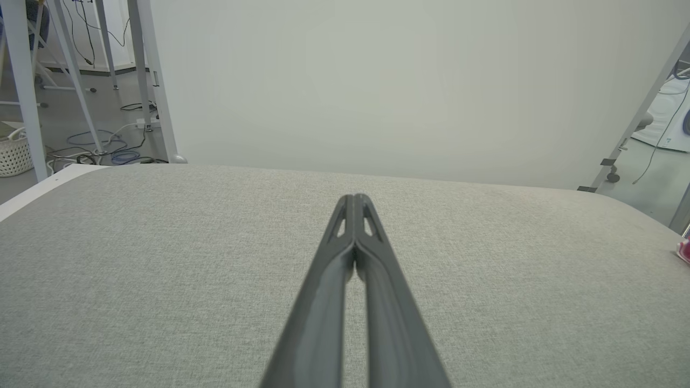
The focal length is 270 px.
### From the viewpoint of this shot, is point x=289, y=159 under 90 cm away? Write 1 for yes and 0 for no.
1

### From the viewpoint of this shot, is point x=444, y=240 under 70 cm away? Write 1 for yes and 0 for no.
1

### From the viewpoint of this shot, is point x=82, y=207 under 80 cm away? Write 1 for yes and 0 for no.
1

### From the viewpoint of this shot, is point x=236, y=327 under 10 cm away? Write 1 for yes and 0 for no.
0

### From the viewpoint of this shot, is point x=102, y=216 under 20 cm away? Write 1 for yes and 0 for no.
0

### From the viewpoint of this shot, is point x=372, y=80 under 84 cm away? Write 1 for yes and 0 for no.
1

